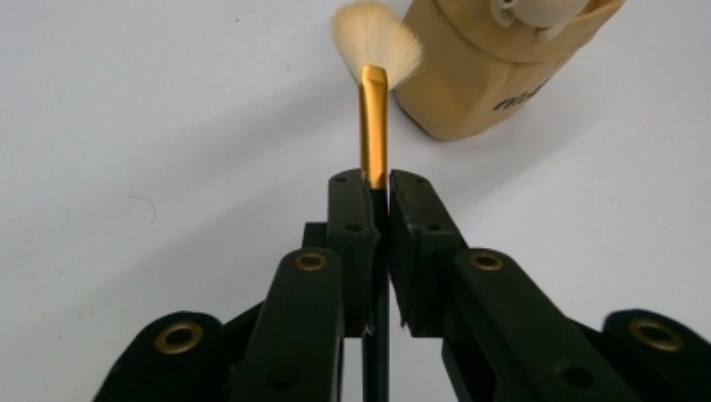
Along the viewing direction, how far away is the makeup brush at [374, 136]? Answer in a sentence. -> Along the camera's viewing axis, the makeup brush at [374, 136] is 9.9 cm out.
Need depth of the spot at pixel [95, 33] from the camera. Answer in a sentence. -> Looking through the camera, the spot at pixel [95, 33] is about 19.1 cm away.
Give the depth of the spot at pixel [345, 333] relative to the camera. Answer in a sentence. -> The spot at pixel [345, 333] is at a depth of 8.0 cm.
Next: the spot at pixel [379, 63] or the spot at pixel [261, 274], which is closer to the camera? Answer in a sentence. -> Between the spot at pixel [379, 63] and the spot at pixel [261, 274], the one closer to the camera is the spot at pixel [379, 63].
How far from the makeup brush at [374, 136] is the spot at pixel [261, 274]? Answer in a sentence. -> The estimated distance from the makeup brush at [374, 136] to the spot at pixel [261, 274] is 9.3 cm.
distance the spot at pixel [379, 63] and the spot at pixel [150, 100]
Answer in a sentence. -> distance from the spot at pixel [379, 63] to the spot at pixel [150, 100] is roughly 13.2 cm
